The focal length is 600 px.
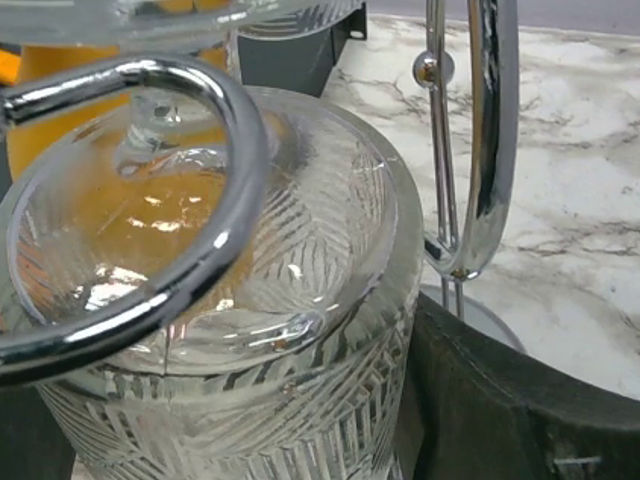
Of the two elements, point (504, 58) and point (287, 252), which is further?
point (504, 58)

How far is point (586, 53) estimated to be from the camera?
0.524 meters

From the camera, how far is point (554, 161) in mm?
462

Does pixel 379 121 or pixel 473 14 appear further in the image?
pixel 379 121

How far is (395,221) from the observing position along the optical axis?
0.307ft

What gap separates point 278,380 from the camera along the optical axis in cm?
7.9

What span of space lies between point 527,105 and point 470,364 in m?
0.447

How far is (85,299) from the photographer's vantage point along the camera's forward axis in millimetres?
80

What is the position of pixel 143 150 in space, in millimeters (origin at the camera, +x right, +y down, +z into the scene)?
(-28, -14, 91)

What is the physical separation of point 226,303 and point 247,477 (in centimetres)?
3.1

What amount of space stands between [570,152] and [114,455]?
448mm

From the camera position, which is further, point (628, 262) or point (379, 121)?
point (379, 121)

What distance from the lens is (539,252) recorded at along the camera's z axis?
0.420m

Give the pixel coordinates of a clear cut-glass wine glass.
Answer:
[235, 458]

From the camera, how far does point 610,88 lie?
498 millimetres

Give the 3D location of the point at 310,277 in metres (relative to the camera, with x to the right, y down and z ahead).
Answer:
(-0.001, 0.005, 0.082)

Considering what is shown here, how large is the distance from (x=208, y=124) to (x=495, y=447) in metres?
0.060

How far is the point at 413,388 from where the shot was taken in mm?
126
